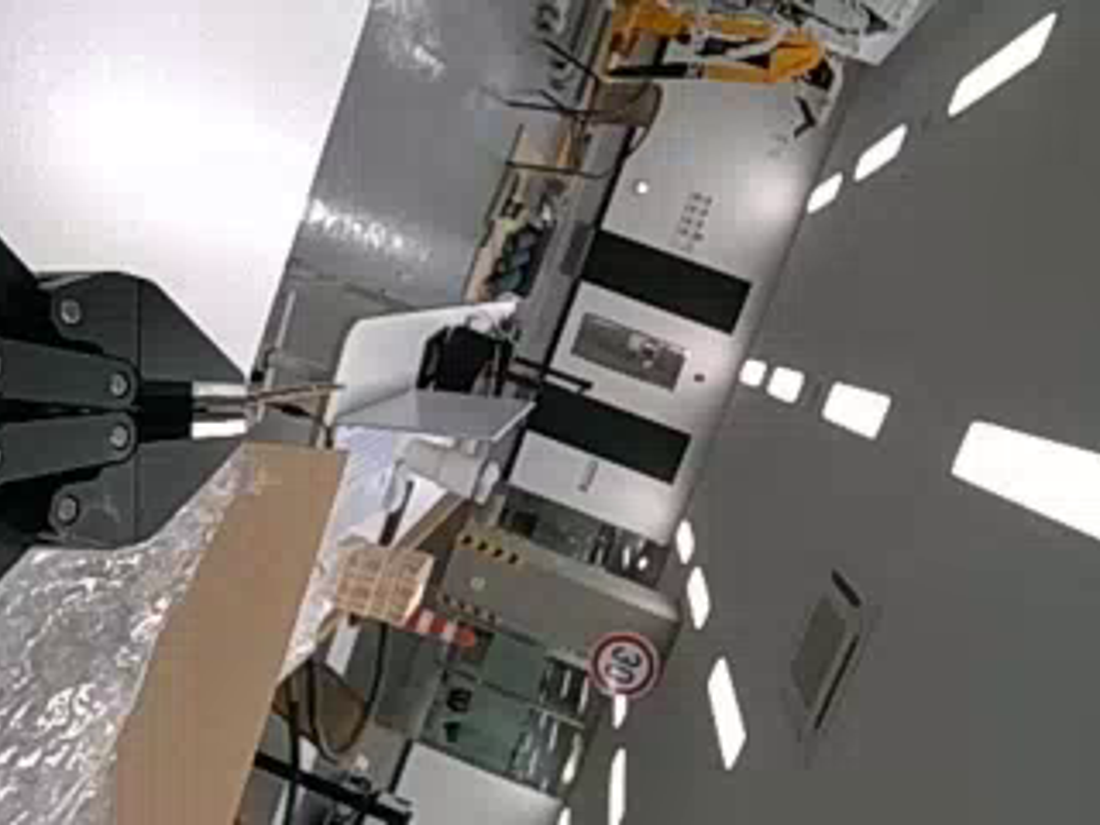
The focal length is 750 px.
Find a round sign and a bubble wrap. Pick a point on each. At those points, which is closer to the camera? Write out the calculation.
Round sign: pixel (627, 658), depth ~ 496.3 cm
Bubble wrap: pixel (25, 689), depth ~ 43.3 cm
Depths: 43.3 < 496.3
Answer: bubble wrap
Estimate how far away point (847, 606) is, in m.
4.093
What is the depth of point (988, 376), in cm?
359.6
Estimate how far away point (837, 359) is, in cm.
629.9
